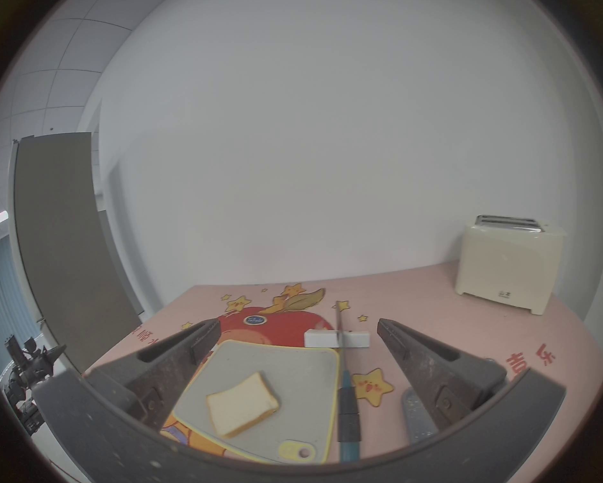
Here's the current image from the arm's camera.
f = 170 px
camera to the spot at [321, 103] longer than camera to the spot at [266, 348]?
yep
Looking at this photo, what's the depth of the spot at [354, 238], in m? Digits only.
0.451
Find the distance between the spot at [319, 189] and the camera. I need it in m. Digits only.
0.433
